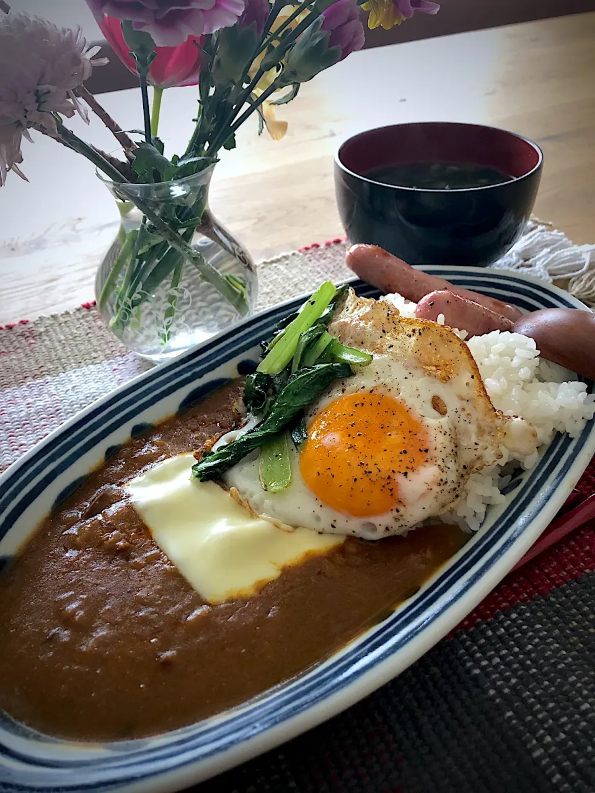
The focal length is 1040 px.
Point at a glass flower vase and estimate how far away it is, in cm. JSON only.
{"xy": [170, 277], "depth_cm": 47.7}
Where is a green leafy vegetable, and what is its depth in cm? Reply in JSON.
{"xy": [274, 417], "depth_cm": 44.2}
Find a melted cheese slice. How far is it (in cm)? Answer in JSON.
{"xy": [217, 532], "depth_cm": 40.6}
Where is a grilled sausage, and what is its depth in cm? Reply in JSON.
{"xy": [413, 279], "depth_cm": 49.3}
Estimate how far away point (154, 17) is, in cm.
36.6
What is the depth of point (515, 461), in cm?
42.7
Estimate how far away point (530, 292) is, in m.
0.496
